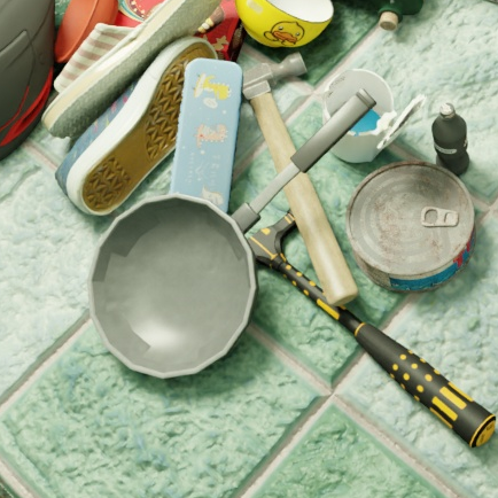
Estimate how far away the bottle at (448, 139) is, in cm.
108.5
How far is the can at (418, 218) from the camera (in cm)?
107.1
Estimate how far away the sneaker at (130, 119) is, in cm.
117.7
